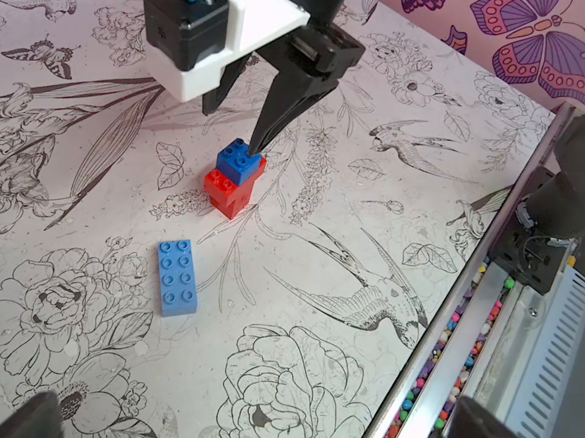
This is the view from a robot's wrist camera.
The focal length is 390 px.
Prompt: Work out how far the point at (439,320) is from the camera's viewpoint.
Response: About 42.9 cm

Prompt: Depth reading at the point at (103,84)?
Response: About 47.7 cm

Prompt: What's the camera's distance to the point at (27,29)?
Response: About 49.3 cm

